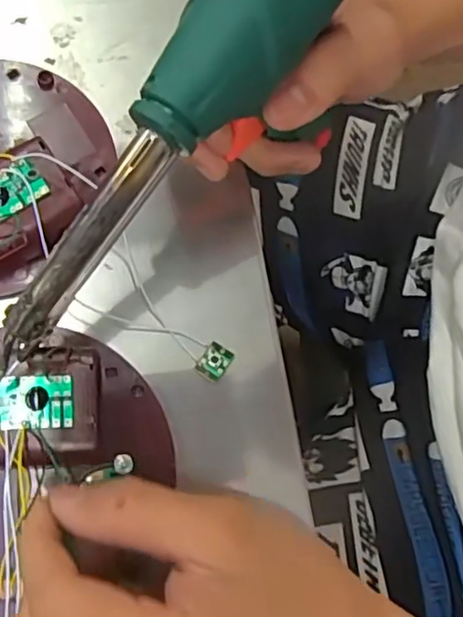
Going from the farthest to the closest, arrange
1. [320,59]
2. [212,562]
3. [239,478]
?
[239,478] → [320,59] → [212,562]

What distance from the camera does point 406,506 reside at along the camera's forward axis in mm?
432

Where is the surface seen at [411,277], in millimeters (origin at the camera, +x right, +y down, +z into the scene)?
(126, -23, 484)

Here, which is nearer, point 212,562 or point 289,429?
point 212,562

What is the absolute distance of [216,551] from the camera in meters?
0.201

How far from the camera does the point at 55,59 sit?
314 mm

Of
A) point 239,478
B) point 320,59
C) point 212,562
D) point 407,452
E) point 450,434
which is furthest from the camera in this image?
point 239,478

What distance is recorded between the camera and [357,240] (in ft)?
1.631

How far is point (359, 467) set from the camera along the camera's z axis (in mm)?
446

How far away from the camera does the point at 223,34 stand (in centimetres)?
20.8

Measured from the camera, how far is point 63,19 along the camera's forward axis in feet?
1.048

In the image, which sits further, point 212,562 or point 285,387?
point 285,387

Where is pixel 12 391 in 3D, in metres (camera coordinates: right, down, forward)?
(-0.089, 0.034, 0.245)

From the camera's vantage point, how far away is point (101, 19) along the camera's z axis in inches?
12.79

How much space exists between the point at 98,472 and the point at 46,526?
0.171ft

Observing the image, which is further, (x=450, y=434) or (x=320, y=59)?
(x=450, y=434)

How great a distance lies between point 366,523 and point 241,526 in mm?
230

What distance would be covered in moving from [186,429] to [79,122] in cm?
37.6

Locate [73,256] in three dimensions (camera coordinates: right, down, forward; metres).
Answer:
(-0.055, -0.018, 0.211)

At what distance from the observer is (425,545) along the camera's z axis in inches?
16.59

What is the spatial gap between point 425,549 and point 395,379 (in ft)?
0.365

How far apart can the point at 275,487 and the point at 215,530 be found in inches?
15.68

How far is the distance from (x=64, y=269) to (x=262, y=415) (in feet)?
1.448
